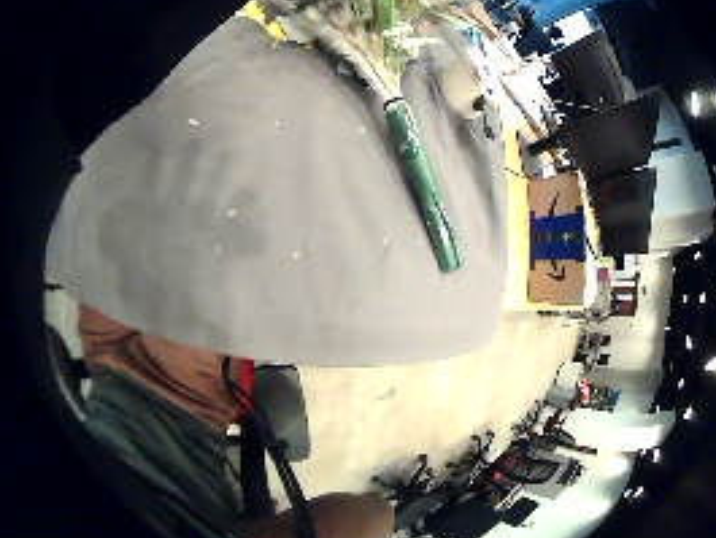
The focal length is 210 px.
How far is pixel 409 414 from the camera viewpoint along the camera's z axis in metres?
0.978

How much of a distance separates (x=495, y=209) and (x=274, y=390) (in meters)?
0.482

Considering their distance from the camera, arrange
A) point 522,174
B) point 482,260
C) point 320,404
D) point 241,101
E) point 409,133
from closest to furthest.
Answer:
point 241,101
point 409,133
point 482,260
point 522,174
point 320,404

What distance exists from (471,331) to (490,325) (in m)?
0.063

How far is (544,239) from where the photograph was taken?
0.426 m

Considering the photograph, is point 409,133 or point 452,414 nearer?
point 409,133

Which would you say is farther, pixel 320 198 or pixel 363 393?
pixel 363 393

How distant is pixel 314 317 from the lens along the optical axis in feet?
0.645

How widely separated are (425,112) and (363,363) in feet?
1.157

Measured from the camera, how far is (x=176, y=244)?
5.52 inches

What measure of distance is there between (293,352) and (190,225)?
145mm

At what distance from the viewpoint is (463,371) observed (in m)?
1.089

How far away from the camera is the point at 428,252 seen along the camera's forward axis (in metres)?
0.255

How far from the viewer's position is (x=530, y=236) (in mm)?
467

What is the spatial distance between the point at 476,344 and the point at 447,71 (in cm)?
49.6

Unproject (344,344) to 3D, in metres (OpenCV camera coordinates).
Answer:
(-0.014, 0.078, 0.211)

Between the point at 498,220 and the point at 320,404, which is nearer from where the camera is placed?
the point at 498,220

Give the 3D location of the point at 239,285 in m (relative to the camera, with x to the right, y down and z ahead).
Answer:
(-0.102, 0.016, 0.166)

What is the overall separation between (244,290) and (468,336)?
1.042 feet

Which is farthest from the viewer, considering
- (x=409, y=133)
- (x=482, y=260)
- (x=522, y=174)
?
(x=522, y=174)

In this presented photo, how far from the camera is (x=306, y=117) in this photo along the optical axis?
0.581 ft

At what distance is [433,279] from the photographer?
0.855ft

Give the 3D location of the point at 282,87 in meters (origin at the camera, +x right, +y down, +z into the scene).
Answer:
(-0.083, -0.187, 0.161)
